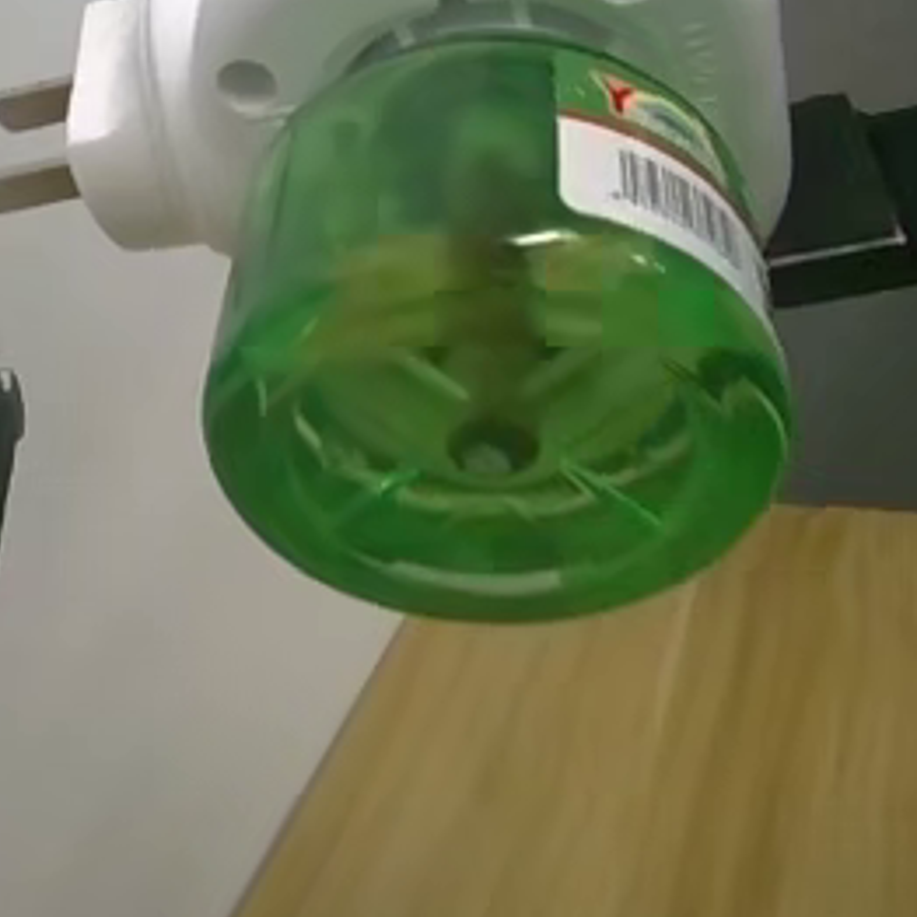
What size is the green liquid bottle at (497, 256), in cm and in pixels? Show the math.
Real span ≈ 4.3 cm
Opposite edges: (497, 40), (497, 617)
Span in pixels = 617 − 40 = 577 px
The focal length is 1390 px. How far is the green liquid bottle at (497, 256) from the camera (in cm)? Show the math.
Distance from the camera = focal length × real span ÷ span in pixels = 1390 × 4.3 ÷ 577 = 10.4 cm
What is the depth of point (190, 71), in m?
0.114
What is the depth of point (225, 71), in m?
0.113
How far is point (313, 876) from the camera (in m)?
0.388
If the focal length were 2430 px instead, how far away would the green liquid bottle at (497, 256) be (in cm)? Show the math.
Distance from the camera = focal length × real span ÷ span in pixels = 2430 × 4.3 ÷ 577 = 18.1 cm
